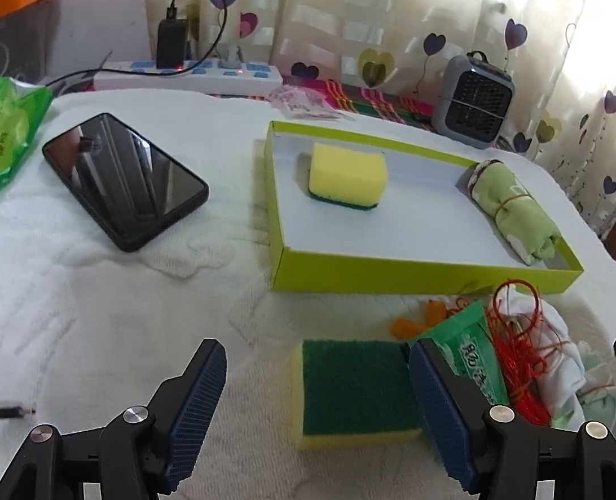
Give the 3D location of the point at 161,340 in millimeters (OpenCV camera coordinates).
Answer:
(-75, 46, 163)

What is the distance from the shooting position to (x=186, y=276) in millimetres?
194

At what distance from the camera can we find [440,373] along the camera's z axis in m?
0.092

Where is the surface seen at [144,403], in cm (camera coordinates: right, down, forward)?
(-7.6, 7.1, 13.8)

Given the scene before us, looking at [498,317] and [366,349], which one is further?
[498,317]

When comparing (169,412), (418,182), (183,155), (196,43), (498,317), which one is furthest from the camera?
(196,43)

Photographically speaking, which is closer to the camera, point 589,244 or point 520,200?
point 520,200

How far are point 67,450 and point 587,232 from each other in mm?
587

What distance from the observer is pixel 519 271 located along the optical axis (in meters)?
0.220

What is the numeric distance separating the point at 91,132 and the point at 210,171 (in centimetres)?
11.9

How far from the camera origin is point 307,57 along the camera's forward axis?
19.32 inches

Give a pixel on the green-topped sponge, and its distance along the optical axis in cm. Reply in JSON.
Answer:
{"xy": [357, 395], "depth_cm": 13.9}

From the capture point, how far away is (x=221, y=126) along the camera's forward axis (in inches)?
12.62

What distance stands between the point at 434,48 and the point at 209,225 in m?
0.491

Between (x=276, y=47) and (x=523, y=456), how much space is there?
56.0cm

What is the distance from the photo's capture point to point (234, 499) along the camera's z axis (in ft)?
0.386

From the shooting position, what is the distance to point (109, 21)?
0.383 m

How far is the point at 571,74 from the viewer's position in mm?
502
